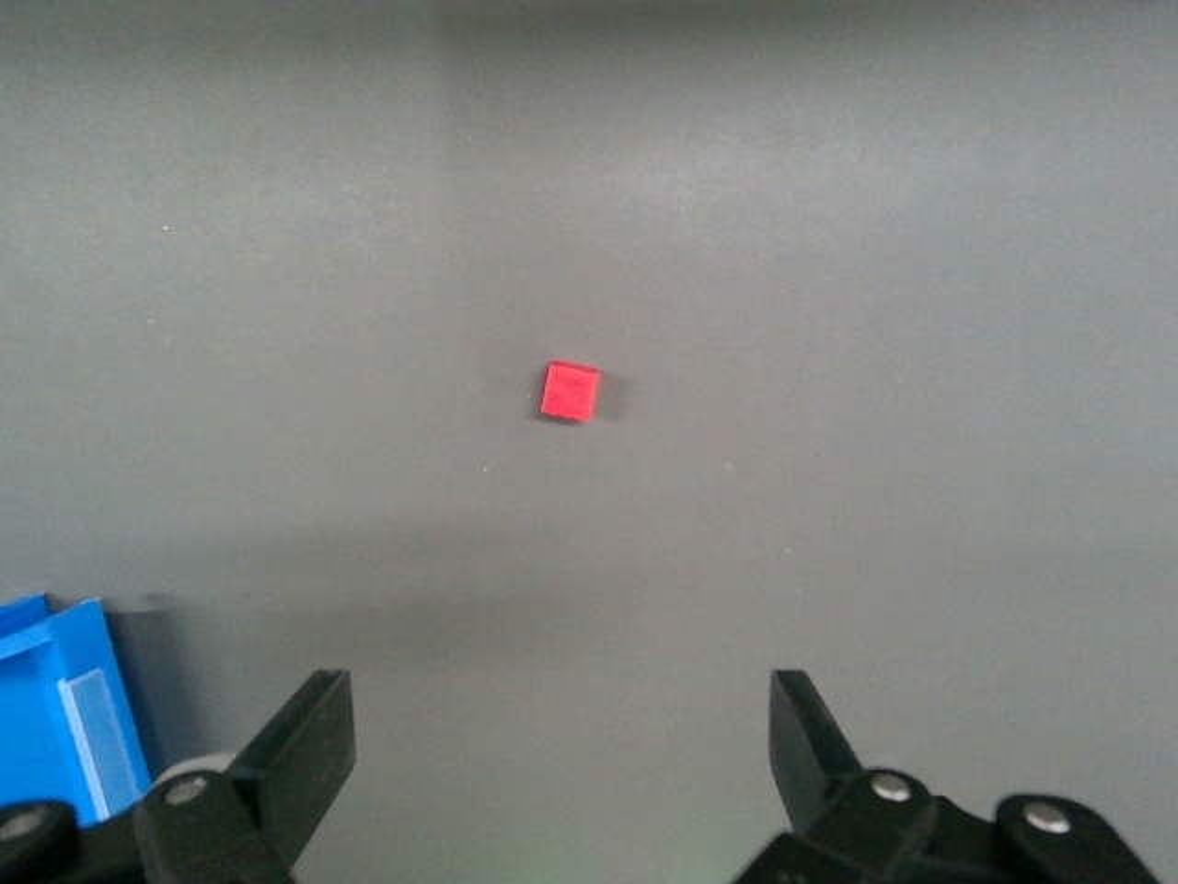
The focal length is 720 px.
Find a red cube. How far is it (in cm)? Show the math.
Position in the image: (571, 387)
Edges: (565, 417), (575, 364)
Size in pixels = √((575 − 565)² + (417 − 364)²) = 54 px
Physical size ≈ 3.9 cm
Distance = focal length × physical size ÷ size in pixels = 720 × 3.9 ÷ 54 = 52.0 cm
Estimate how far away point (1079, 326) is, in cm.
54.0
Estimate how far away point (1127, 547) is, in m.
0.57
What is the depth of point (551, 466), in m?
0.56
